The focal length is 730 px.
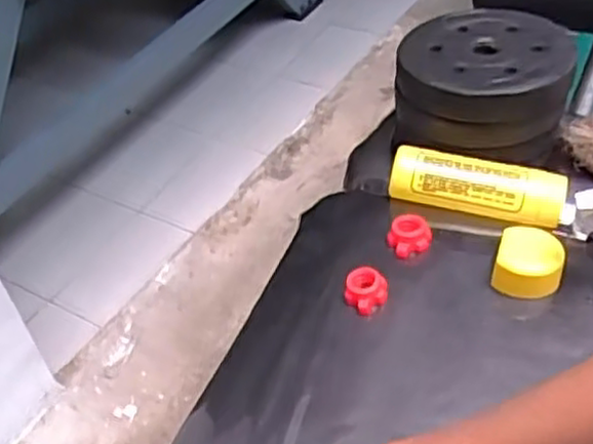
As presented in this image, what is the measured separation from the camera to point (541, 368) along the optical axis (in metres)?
0.650

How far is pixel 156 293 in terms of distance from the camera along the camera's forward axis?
4.993ft

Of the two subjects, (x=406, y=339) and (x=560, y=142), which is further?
(x=560, y=142)

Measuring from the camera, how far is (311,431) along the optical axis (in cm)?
63.4

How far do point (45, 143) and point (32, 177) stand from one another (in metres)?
0.124

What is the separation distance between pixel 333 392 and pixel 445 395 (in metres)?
0.095

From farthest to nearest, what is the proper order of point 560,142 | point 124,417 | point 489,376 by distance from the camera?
point 124,417, point 560,142, point 489,376

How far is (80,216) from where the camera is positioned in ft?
6.566

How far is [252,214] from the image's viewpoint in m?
1.705

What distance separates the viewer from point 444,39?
33.85 inches

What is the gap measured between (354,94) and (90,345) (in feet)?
3.214

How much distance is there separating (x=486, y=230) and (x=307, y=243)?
192 mm

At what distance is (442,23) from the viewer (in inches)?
34.53

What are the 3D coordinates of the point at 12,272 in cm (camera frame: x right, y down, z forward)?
(-73.3, 13.0, 185.1)

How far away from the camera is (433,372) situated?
650 millimetres

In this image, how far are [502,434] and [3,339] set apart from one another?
974 mm

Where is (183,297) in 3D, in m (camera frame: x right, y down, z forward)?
(-0.234, 0.157, 1.500)

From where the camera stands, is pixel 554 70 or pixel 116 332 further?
pixel 116 332

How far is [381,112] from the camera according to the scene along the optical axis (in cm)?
196.3

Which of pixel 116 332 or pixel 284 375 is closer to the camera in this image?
pixel 284 375

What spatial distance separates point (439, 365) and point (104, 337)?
3.147 ft

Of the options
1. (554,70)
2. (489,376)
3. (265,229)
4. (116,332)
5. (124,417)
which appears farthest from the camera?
(265,229)

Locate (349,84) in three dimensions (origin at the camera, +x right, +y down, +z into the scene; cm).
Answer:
(14.1, -37.1, 201.2)
